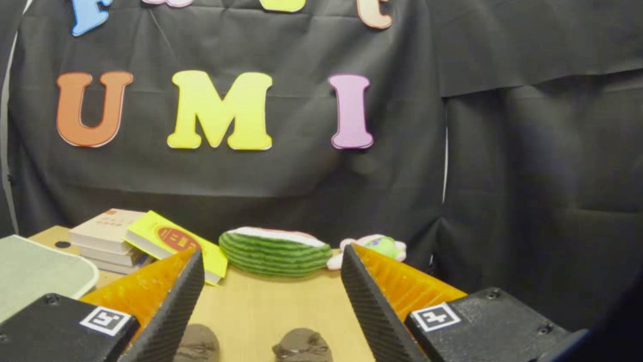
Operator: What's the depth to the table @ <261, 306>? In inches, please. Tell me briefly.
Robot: The table @ <261, 306> lies at roughly 22in from the camera.
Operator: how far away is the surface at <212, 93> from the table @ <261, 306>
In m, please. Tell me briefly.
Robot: Measured in 3D, the distance from the table @ <261, 306> to the surface at <212, 93> is 0.73m.
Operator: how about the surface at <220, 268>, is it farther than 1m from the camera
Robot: No
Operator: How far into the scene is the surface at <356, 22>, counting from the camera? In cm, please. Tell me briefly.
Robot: In camera coordinates, the surface at <356, 22> has a depth of 87cm.
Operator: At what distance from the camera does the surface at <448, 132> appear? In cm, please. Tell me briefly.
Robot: Seen from the camera, the surface at <448, 132> lies at a depth of 104cm.
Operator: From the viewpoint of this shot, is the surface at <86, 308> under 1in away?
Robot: No
